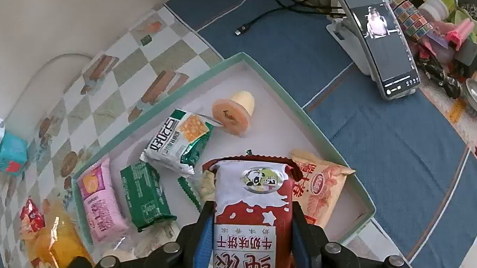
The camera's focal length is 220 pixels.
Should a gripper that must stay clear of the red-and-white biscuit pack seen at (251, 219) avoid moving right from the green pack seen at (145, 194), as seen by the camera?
Yes.
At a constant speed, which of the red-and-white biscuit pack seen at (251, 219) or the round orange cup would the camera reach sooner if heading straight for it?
The red-and-white biscuit pack.
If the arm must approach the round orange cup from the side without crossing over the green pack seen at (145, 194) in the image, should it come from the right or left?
Right.
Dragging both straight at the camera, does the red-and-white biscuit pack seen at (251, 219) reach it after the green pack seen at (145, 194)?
No.
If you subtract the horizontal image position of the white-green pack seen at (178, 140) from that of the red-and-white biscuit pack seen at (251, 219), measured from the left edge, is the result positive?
Yes.
